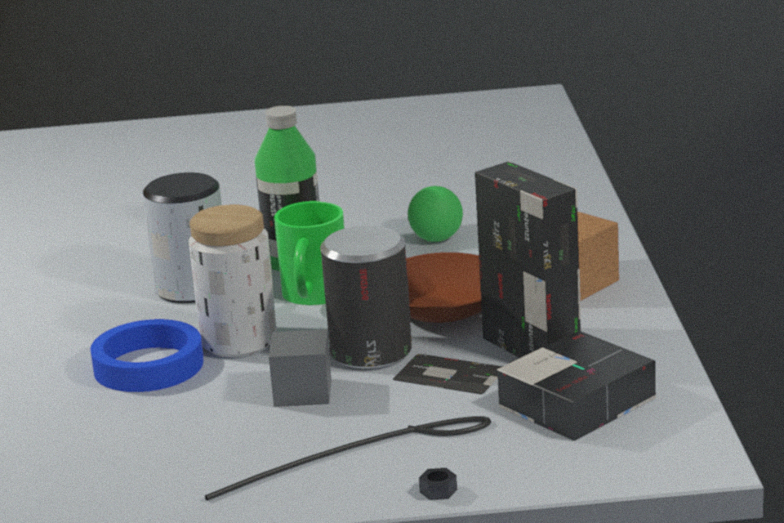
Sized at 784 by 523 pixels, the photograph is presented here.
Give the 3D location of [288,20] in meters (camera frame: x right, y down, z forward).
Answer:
(-0.285, -0.662, 5.114)

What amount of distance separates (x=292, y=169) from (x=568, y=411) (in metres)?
0.446

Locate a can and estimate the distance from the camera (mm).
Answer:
(367,297), 1601 mm

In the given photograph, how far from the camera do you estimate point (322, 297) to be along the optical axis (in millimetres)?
1764

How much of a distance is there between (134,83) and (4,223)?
2.710 m

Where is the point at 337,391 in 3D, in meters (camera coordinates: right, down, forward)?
(-0.047, 0.112, 1.600)

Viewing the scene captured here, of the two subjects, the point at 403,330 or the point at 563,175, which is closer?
the point at 403,330

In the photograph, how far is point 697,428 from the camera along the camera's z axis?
59.06 inches

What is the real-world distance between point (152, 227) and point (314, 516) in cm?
45.2

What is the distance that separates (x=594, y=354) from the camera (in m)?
1.553

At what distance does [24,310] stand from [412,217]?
0.393 m

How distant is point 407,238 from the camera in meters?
1.902

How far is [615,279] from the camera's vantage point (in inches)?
69.54

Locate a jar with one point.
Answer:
(232, 280)

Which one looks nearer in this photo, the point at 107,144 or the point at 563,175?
the point at 563,175

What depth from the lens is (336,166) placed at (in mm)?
2108

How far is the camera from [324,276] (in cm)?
162.0

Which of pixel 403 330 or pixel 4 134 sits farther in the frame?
pixel 4 134

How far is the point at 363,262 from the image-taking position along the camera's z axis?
1588mm
